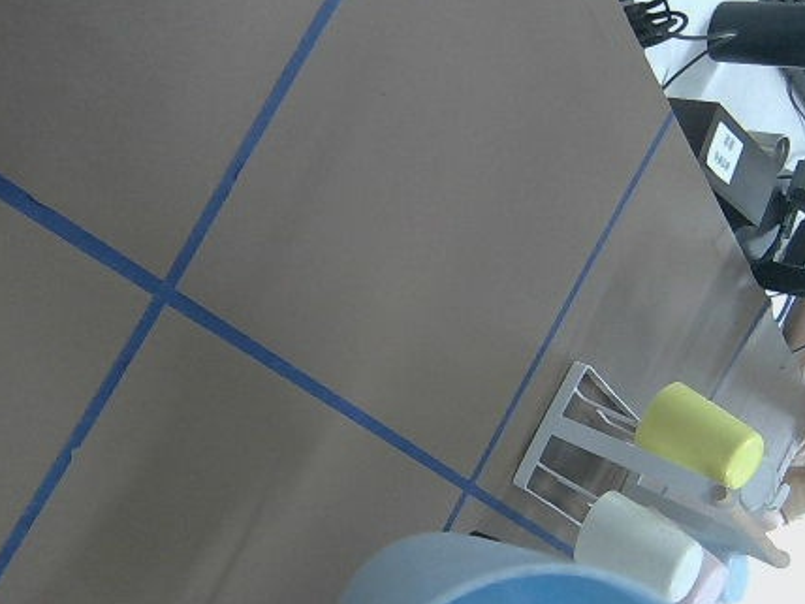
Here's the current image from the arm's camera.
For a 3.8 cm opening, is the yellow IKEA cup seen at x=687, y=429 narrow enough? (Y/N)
N.

